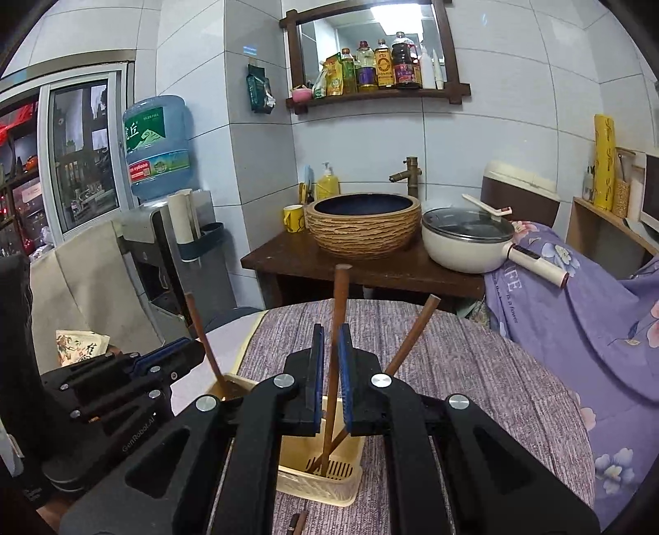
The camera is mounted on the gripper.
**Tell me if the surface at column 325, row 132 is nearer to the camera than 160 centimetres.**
yes

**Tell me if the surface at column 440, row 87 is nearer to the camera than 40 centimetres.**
no

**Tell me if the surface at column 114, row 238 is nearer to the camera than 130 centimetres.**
yes

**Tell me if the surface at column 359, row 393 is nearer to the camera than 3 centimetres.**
no

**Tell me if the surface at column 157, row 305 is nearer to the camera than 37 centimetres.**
no

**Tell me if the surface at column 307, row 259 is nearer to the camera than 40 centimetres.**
no

